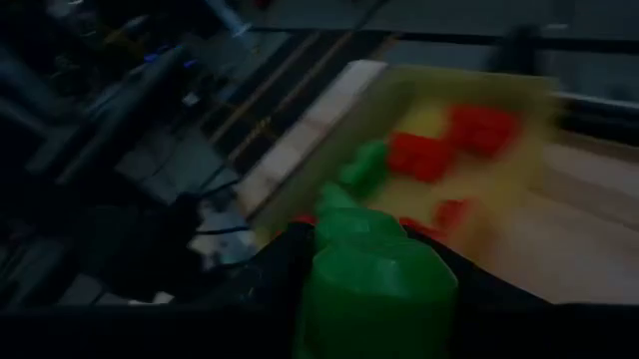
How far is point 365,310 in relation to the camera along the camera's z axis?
68 millimetres

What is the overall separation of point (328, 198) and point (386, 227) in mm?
272

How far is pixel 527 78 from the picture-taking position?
0.870 ft

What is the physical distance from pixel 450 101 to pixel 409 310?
1.086 ft

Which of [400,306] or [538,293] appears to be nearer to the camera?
[400,306]

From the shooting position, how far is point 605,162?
0.850ft

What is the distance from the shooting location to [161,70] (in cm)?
72.9

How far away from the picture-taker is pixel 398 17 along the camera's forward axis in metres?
2.32

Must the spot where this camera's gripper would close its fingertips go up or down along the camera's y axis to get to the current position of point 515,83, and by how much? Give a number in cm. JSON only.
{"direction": "up", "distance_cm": 10.3}

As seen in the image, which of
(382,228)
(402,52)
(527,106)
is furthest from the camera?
(402,52)

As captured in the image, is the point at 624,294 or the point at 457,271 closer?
the point at 457,271

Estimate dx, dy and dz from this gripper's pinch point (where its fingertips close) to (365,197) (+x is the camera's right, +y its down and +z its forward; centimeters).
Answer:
(4.0, 0.0, 26.5)

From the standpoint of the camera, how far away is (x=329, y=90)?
53.8 centimetres

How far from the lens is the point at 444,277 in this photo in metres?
0.07

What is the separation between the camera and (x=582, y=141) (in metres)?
0.28

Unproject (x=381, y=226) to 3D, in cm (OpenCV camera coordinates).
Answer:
(1.8, 1.3, 9.7)

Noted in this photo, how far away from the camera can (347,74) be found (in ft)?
1.75

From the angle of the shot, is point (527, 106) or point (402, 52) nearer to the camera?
point (527, 106)

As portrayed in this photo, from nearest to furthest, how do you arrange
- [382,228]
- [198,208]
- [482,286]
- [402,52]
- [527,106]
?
[482,286] → [382,228] → [527,106] → [198,208] → [402,52]

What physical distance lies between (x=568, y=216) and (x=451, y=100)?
0.525 feet

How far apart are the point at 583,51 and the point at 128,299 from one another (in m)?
1.75

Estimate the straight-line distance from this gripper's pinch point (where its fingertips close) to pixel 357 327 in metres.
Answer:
0.04

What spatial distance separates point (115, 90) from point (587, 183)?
37.51 inches

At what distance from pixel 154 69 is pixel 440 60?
1.54 meters

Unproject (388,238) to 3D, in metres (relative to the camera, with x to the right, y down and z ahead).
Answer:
(0.017, 0.014, 0.081)

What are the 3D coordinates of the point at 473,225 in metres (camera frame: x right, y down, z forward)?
(0.115, 0.033, 0.245)

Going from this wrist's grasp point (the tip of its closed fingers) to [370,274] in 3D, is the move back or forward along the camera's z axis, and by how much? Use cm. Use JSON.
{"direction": "back", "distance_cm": 3.9}
